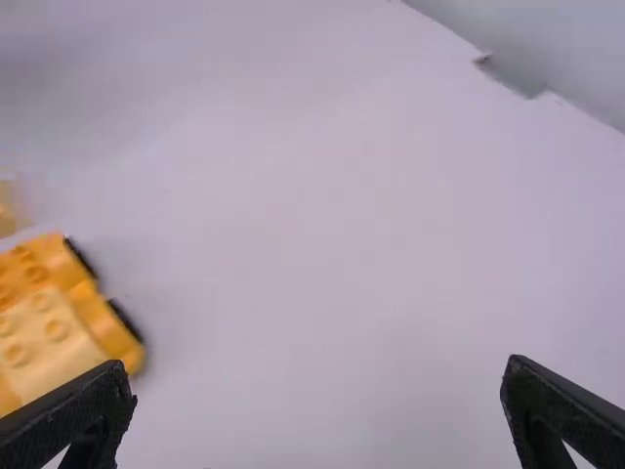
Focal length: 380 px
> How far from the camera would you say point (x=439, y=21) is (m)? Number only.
0.423
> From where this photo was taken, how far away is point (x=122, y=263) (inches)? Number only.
8.8
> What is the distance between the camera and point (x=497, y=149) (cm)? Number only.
30.0
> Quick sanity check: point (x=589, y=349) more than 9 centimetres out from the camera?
Yes
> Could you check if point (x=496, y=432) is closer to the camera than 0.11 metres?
No
